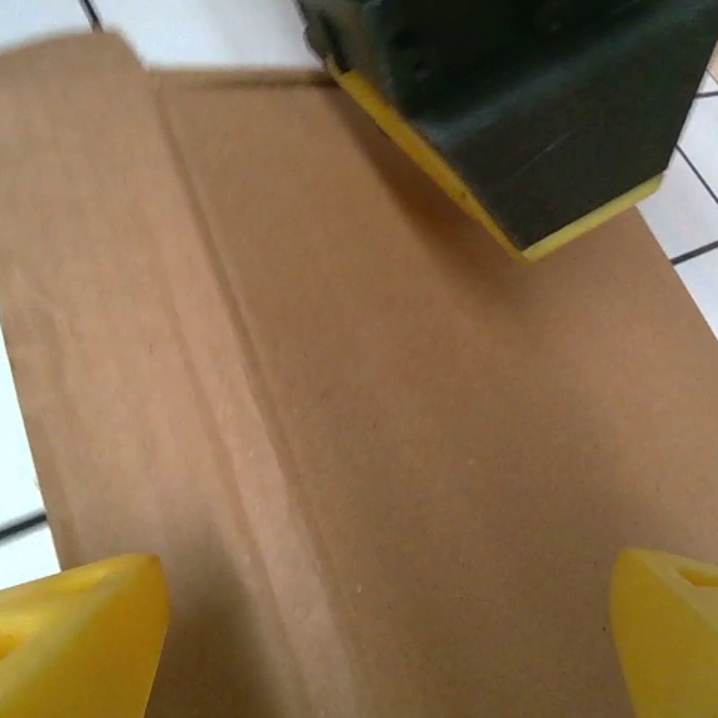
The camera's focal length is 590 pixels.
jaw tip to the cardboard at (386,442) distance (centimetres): 5
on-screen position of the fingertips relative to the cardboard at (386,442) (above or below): below
